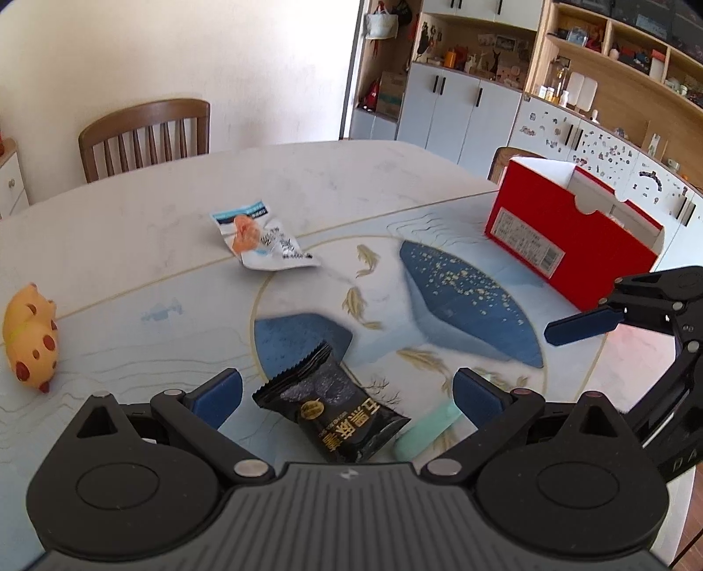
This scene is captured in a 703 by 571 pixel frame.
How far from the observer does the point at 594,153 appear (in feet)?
4.57

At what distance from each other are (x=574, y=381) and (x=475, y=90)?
230.3 centimetres

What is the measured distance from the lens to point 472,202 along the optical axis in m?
0.48

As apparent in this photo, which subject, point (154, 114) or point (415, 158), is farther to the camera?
point (154, 114)

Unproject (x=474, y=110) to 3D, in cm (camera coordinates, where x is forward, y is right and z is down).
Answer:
(192.8, 88.0, -127.4)

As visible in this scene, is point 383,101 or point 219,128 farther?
point 383,101

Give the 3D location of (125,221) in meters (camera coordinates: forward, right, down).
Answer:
(0.316, -0.262, -0.084)

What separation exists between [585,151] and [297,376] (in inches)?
82.36

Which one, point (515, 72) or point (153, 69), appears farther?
point (515, 72)

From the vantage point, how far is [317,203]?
1.297 ft

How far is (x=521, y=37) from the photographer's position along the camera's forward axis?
63.00 inches

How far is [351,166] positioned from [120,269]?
1.266 feet

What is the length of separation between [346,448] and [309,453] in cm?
2.9

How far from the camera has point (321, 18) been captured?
3.058 feet

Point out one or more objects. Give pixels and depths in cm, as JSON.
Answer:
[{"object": "wooden chair", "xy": [145, 136], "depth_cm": 83.7}, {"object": "black snack packet", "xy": [334, 413], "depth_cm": 16.1}, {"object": "red box", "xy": [571, 237], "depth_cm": 30.1}]

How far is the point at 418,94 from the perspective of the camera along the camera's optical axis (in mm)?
2232

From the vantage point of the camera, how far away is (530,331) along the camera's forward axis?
10.77 inches

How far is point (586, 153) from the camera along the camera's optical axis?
143.5cm
